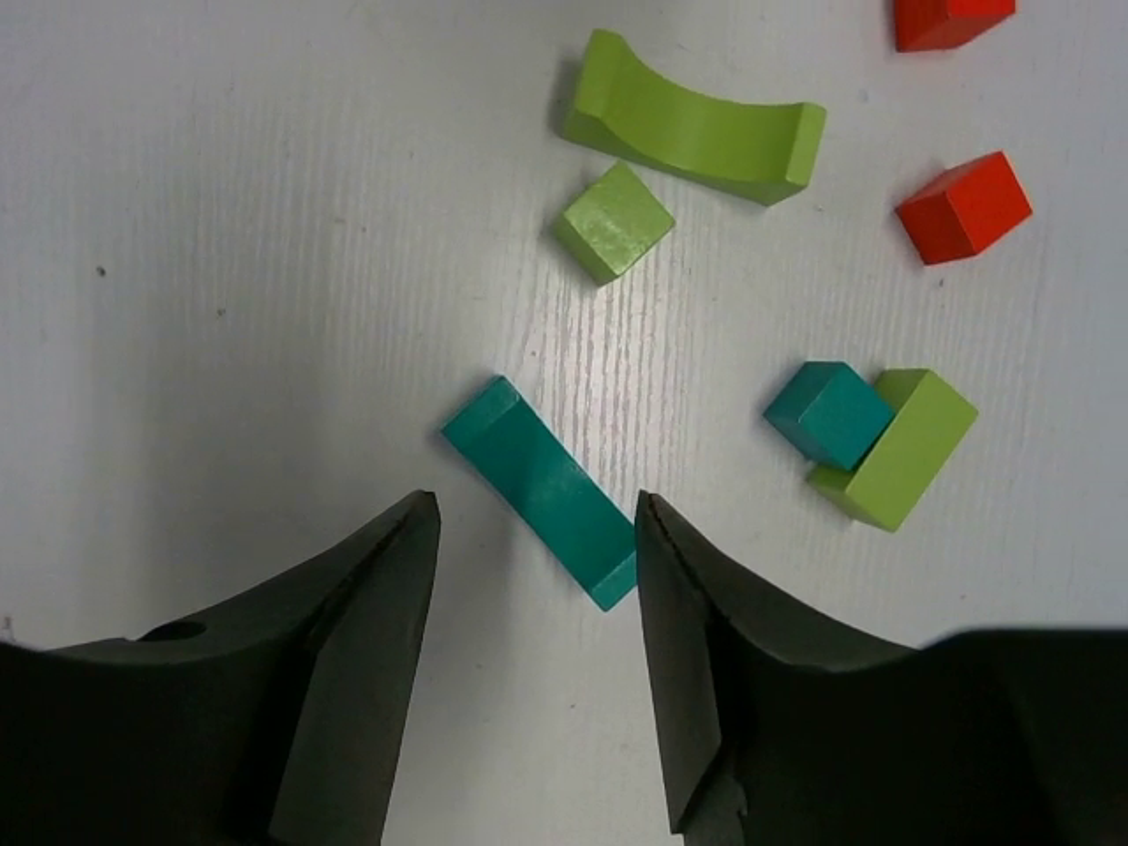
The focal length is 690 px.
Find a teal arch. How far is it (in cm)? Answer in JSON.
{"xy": [538, 490], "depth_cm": 21.7}
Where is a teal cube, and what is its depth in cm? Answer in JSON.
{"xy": [829, 413], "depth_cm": 21.7}
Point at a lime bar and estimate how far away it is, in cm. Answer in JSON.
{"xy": [899, 448], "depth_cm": 22.2}
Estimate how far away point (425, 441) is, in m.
0.22
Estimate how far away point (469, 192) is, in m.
0.22
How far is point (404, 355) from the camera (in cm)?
21.7
